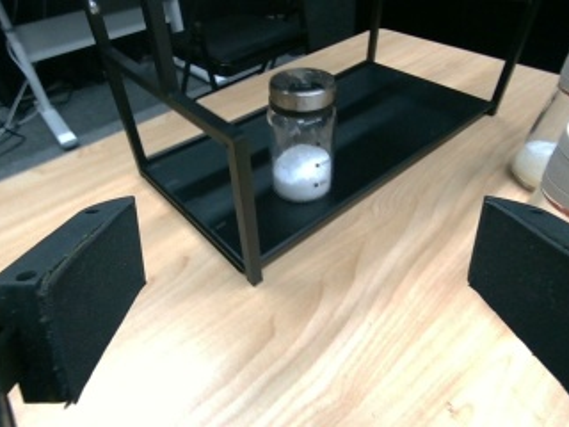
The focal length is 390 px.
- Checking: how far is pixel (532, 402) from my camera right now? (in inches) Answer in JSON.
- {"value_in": 8.7}
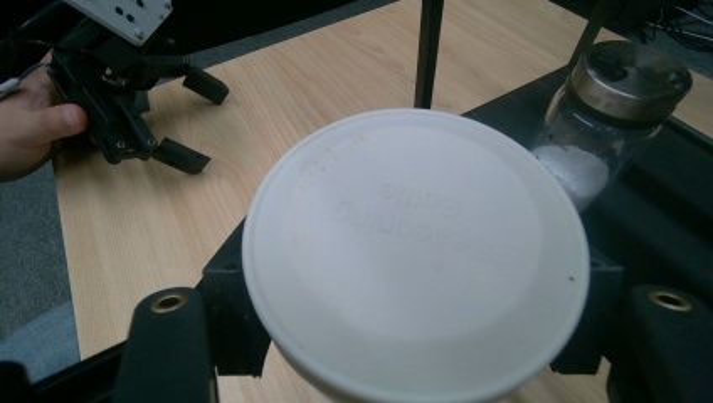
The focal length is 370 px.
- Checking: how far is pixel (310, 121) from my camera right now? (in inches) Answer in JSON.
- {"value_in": 13.8}
